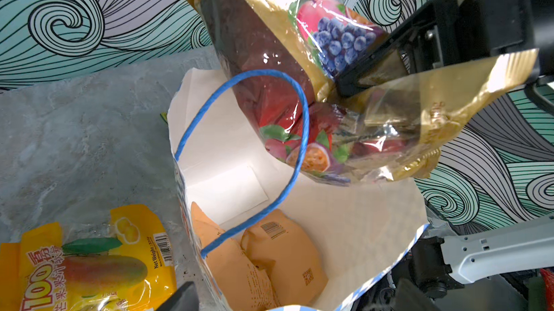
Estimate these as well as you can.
Suppose you stand behind the camera facing the same way. Which shoulder, right or left, is the paper bag @ (363, 222) closer to?
Options: left | right
right
If the mango packet @ (74, 291) tows the tan packet @ (279, 249) behind it, which way is the pair heading in the image, right or left?
Options: left | right
left
Looking at a see-through print of this image from the printed side, is the tan packet @ (279, 249) to the right or left of the mango packet @ (74, 291)?
Options: right | left
right
If the hand sits mid-frame, which side of it, left or right, has less room to spare because of the paper bag @ (363, 222)?
Options: right | left
right
